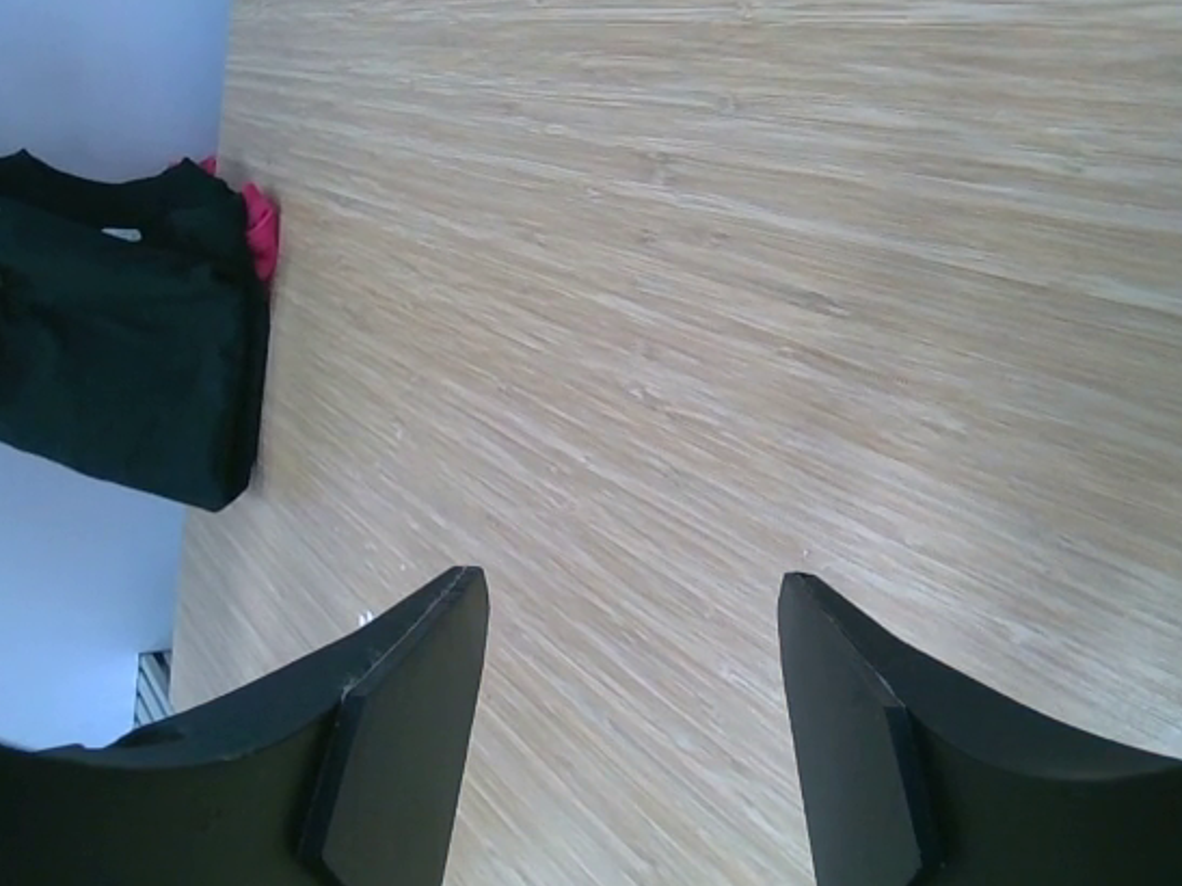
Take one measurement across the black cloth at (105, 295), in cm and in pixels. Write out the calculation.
Actual size ≈ 20.2 cm
Opposite edges: (94, 475), (113, 184)
Size in the image = sqrt((113 - 94)^2 + (475 - 184)^2) = 292 px
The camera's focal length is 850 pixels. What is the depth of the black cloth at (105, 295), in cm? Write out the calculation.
Depth = focal length * actual size / size in the image = 850 * 20.2 / 292 = 58.8 cm
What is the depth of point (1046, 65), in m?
0.215
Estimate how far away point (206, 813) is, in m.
0.056
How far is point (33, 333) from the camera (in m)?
0.541
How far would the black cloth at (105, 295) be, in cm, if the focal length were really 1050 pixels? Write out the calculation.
Depth = focal length * actual size / size in the image = 1050 * 20.2 / 292 = 72.6 cm
